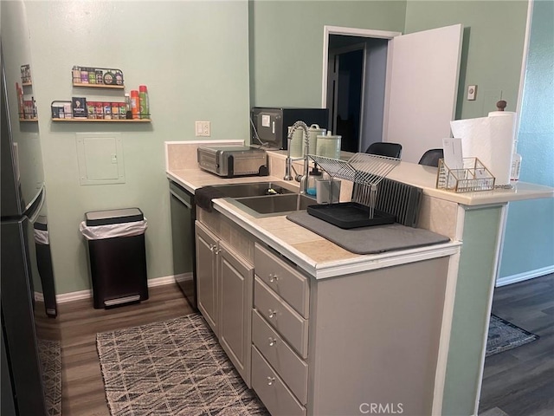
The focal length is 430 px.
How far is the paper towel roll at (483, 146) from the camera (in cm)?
161.9
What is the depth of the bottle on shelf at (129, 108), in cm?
294.7
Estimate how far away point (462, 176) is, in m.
1.608
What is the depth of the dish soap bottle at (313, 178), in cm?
226.0
